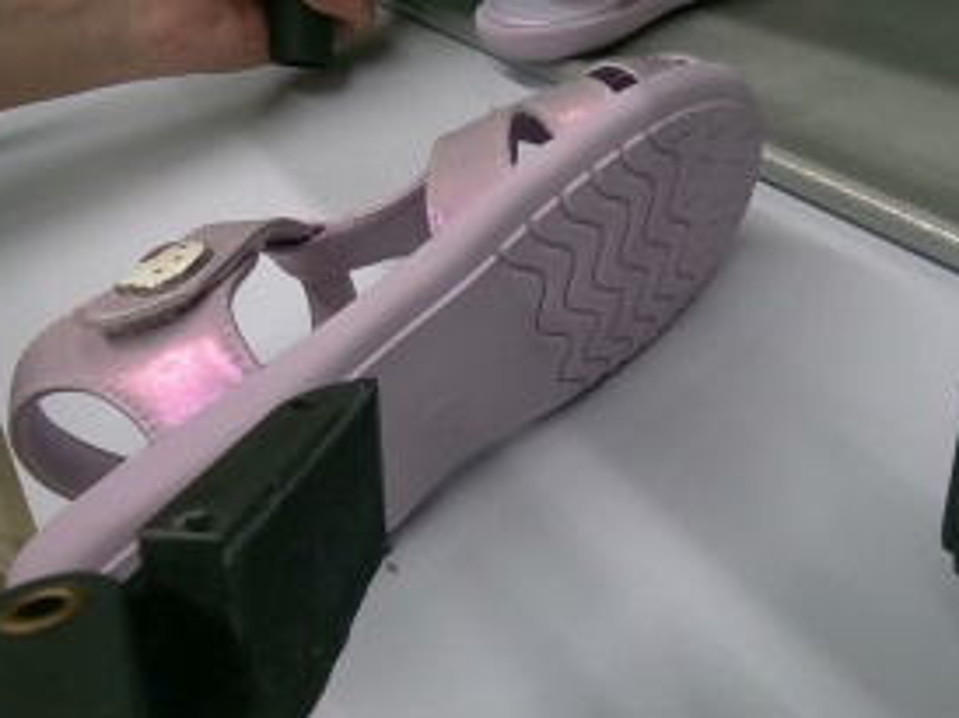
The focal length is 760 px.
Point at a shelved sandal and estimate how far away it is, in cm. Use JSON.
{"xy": [561, 243], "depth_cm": 14.2}
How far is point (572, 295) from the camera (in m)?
0.15
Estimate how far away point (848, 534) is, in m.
0.15
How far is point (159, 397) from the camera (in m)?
0.13
